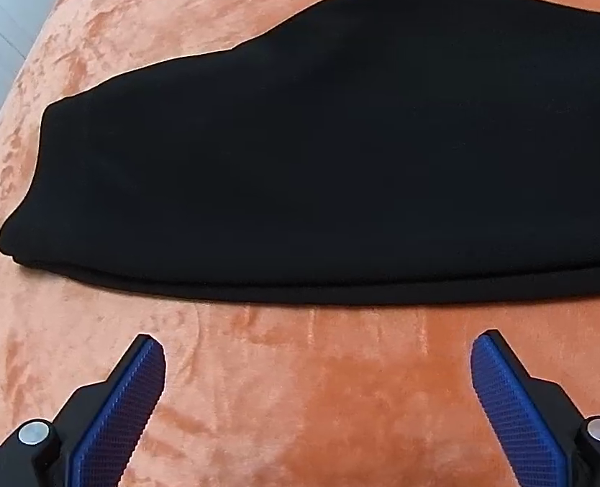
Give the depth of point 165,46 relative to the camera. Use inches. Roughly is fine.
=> 15 inches
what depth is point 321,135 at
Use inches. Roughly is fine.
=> 11 inches
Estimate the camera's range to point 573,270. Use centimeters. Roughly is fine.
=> 20 centimeters
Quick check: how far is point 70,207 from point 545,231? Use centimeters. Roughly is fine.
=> 32 centimeters
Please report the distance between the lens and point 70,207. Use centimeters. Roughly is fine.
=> 31 centimeters
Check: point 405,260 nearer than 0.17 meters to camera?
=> no
